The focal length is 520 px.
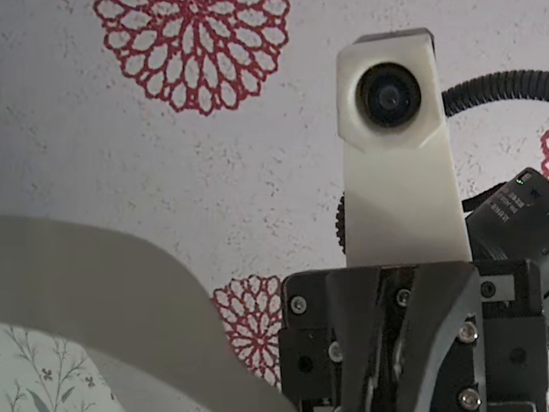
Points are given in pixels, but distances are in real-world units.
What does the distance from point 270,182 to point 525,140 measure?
0.323 metres

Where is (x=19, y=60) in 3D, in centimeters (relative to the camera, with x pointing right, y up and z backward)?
(-26.7, 14.1, -65.8)

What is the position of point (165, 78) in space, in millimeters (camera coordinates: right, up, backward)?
(-115, 130, -648)

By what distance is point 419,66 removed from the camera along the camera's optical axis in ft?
0.573

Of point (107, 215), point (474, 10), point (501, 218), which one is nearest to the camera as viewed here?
point (501, 218)

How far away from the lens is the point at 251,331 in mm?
686

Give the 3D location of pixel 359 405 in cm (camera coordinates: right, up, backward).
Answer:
(2.3, -5.1, -13.4)

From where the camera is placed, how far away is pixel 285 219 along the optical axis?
66.1cm

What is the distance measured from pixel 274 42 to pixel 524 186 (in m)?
0.429

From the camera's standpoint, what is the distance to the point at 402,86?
0.181 m

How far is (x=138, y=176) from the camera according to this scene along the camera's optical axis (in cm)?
66.8

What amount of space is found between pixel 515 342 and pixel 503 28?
20.32 inches

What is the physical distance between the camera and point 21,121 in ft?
2.191

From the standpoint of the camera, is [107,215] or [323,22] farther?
[107,215]

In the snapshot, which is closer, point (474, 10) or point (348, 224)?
point (348, 224)

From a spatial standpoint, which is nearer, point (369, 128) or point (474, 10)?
point (369, 128)

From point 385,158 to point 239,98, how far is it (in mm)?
474

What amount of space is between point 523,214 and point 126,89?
1.678 feet

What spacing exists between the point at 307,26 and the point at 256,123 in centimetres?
11.8

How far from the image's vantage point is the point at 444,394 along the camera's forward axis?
0.165 metres

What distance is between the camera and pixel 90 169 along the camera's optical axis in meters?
0.671

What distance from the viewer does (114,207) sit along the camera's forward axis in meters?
0.675

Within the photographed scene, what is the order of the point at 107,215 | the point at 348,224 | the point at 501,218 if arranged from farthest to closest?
the point at 107,215 > the point at 501,218 > the point at 348,224
